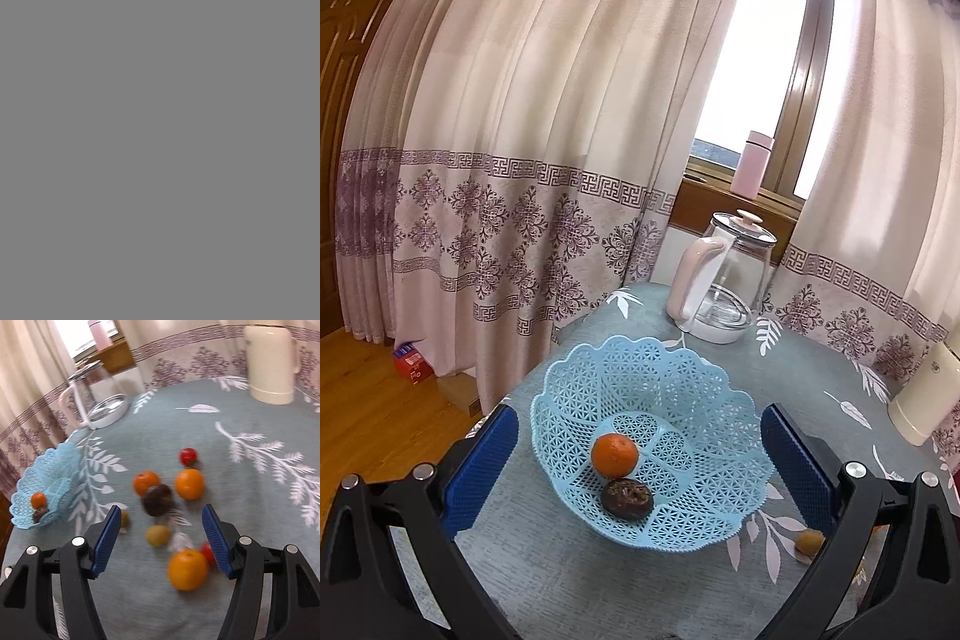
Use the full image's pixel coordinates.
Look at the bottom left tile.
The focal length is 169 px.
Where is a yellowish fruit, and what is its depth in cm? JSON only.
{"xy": [158, 535], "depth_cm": 17.5}
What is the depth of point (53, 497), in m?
0.309
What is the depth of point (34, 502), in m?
0.271
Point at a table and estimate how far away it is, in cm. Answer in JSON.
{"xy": [259, 415], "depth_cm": 29.3}
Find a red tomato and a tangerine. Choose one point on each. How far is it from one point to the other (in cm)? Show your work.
Red tomato: pixel (187, 456), depth ~ 24.7 cm
Tangerine: pixel (146, 482), depth ~ 22.7 cm
Gap across the image ~ 7.0 cm
Depth gap = 24.7 - 22.7 = 2.0 cm
Total distance = sqrt(gap across the image**2 + depth gap**2) = sqrt(7.0**2 + 2.0**2) = 7.3 cm
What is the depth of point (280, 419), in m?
0.264
